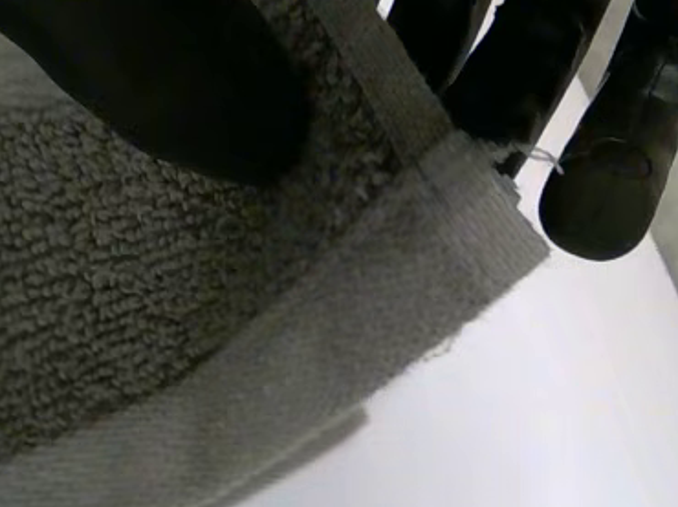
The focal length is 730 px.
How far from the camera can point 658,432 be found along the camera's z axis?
0.399 m

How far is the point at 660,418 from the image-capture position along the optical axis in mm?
405

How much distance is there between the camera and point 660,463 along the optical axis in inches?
15.31

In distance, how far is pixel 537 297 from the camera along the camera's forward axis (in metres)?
0.375

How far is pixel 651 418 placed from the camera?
0.400m

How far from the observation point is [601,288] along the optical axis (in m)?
0.417
